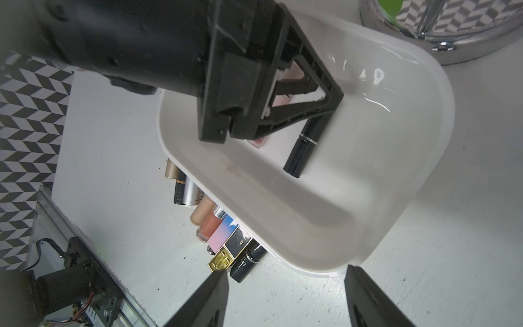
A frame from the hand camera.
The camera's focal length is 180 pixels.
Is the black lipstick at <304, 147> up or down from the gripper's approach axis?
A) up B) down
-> A
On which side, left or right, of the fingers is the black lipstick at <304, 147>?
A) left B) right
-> B
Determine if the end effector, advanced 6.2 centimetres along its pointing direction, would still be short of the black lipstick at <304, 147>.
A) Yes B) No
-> A
